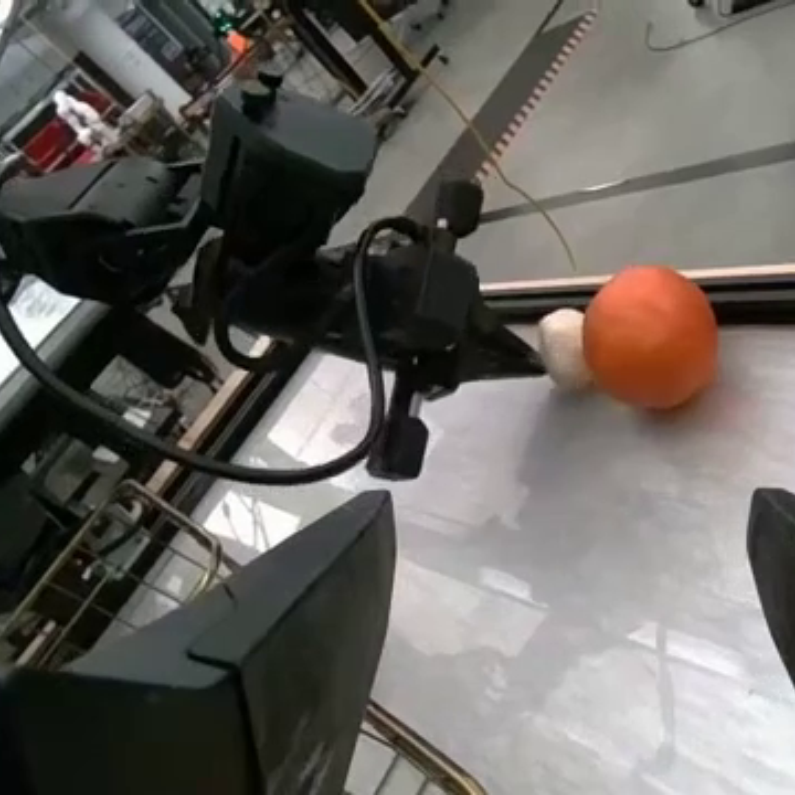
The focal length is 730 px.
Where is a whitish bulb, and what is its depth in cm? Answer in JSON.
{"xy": [564, 323], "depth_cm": 44.2}
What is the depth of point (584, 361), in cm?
44.0
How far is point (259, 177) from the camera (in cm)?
33.3
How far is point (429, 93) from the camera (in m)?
4.475
